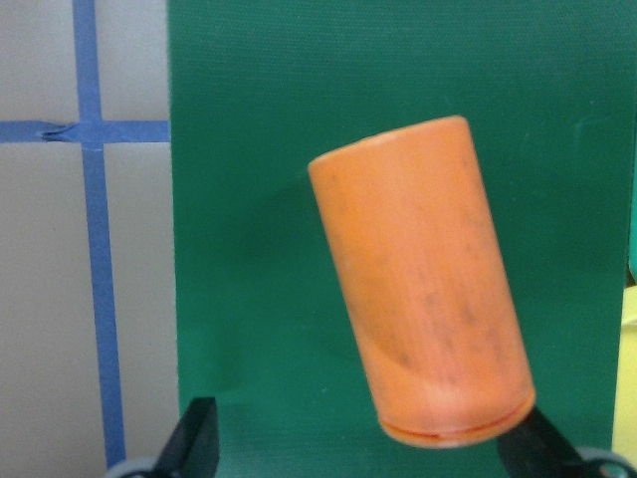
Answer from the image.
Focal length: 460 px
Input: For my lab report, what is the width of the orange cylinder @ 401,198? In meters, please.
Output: 0.04
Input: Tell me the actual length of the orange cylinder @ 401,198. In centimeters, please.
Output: 8
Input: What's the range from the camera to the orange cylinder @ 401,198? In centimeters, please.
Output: 12
